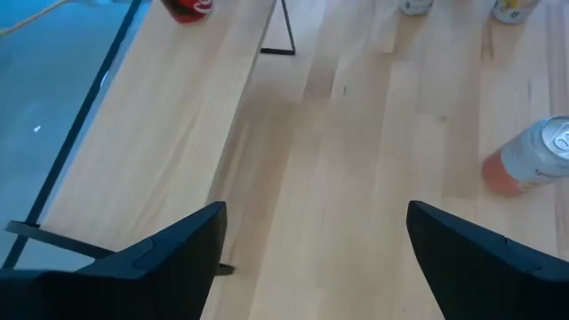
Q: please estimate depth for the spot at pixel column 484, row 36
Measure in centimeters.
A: 48.7 cm
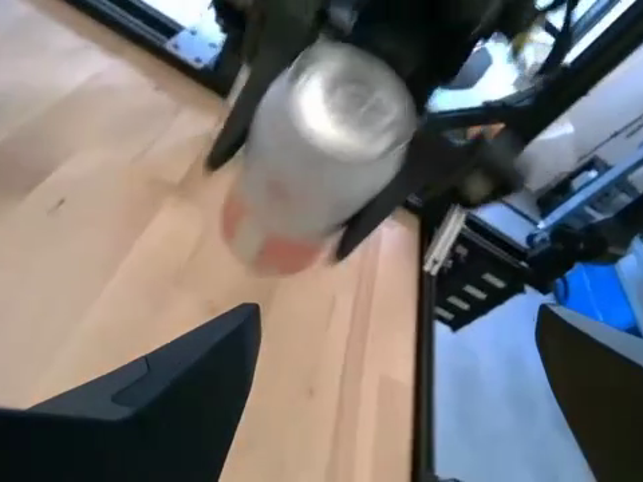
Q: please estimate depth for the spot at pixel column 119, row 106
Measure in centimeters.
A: 50.5 cm
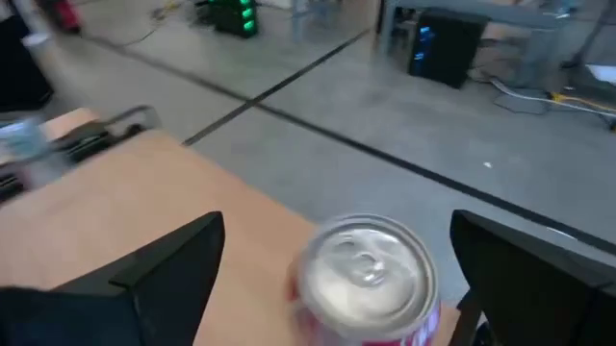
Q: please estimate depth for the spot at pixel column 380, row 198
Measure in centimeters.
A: 160.3 cm
